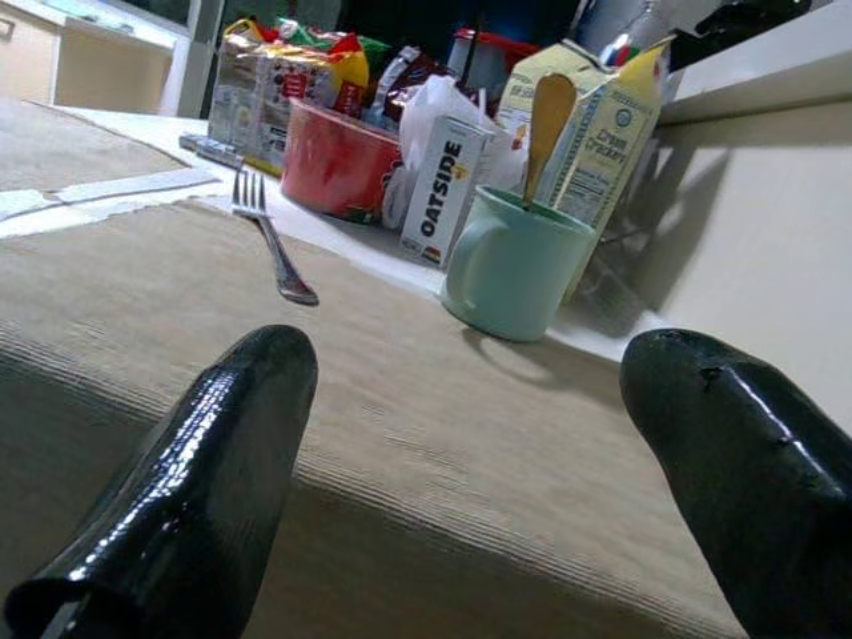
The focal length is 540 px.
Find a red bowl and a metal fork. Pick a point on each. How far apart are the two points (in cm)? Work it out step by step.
Red bowl: pixel (341, 160), depth ≈ 47.0 cm
Metal fork: pixel (249, 200), depth ≈ 42.5 cm
Gap across the image ≈ 8.0 cm
Depth gap = 47.0 - 42.5 = 4.5 cm
Straight-line distance = √(gap across the image² + depth gap²) = √(8.0² + 4.5²) = 9.2 cm
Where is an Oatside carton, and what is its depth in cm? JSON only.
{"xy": [439, 205], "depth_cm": 45.2}
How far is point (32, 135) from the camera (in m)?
0.378
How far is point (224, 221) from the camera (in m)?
0.361
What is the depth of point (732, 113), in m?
0.440
